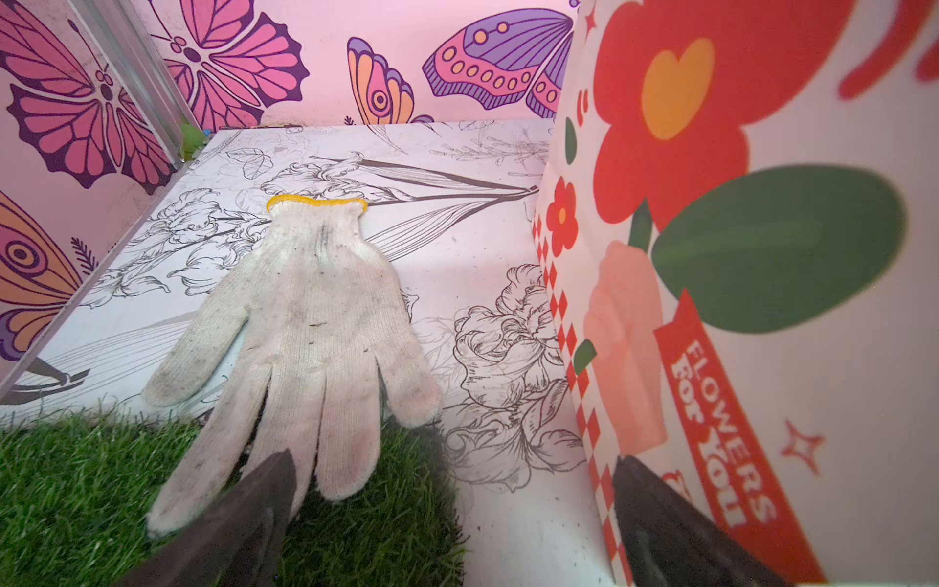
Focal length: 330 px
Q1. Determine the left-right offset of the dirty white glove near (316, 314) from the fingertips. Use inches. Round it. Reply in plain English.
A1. To line the gripper up with the dirty white glove near (316, 314), it needs to move 3 inches left.

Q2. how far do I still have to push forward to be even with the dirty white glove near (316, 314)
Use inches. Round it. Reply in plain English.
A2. The dirty white glove near (316, 314) lies ahead of the gripper tips, along the gripper axis, by 5 inches.

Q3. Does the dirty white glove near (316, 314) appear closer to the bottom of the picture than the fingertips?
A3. No.

